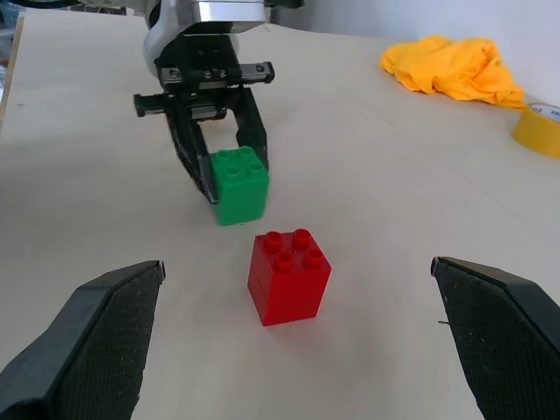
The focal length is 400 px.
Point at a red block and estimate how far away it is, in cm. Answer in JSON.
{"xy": [291, 270], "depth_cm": 18.6}
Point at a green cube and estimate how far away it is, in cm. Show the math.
Position in the image: (240, 175)
Opposite edges: (238, 149), (243, 221)
Size in pixels = √((243 − 238)² + (221 − 149)²) = 72 px
Real size ≈ 4.8 cm
Depth = focal length × real size / size in pixels = 400 × 4.8 / 72 = 26.7 cm
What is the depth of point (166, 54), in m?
0.253
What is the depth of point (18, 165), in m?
0.283
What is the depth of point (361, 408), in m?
0.175
